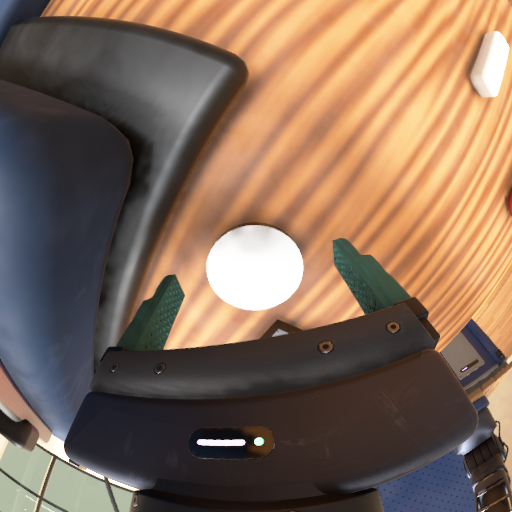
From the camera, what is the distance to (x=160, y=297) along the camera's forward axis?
0.13 metres

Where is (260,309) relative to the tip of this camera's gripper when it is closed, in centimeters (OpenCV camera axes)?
(0.5, 3.9, 4.7)

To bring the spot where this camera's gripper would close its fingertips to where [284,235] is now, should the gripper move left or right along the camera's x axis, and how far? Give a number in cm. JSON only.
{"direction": "right", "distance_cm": 2.3}

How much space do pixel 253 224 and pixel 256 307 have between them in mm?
77

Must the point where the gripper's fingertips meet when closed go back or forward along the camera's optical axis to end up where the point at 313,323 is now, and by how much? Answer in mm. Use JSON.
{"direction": "forward", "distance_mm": 67}

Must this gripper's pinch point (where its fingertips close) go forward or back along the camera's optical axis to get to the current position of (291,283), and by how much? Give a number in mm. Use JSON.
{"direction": "forward", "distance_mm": 35}

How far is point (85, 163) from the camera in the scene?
6.1cm

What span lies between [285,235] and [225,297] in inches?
2.98

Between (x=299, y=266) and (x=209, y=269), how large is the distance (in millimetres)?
74

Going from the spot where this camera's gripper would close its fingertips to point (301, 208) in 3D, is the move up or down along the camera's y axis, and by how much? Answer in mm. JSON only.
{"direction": "up", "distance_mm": 46}

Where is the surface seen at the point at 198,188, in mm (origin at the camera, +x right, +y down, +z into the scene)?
(-43, -51, 160)

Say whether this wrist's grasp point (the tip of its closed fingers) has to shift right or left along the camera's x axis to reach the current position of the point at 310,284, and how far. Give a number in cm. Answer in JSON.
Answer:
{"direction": "right", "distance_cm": 5.1}

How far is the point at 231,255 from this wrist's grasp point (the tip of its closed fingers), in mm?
31

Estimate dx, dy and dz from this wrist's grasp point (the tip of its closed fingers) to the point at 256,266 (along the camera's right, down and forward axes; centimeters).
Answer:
(0.2, -0.1, 2.8)

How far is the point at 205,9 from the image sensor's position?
0.09 metres

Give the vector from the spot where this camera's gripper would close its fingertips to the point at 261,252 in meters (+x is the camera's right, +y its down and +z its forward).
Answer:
(0.006, -0.012, 0.022)

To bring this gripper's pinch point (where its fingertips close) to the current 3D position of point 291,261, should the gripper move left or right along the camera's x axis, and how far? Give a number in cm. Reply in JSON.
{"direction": "right", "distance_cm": 3.0}

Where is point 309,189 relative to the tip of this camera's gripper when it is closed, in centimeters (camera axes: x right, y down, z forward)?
(4.2, -6.0, 0.9)

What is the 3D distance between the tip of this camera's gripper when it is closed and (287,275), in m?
0.04

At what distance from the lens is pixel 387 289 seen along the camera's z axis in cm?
8.5
